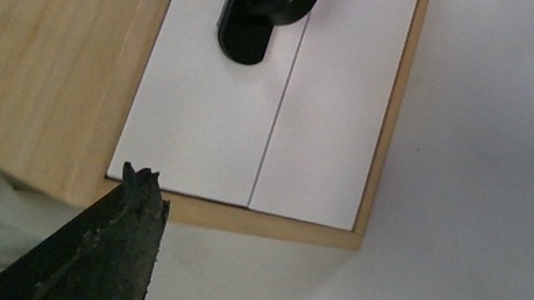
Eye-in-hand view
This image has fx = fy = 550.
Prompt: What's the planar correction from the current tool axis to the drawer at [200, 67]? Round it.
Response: left: 6 centimetres / down: 4 centimetres

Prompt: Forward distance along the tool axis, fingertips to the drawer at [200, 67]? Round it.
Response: 13 centimetres

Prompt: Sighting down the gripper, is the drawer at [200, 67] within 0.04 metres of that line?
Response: no

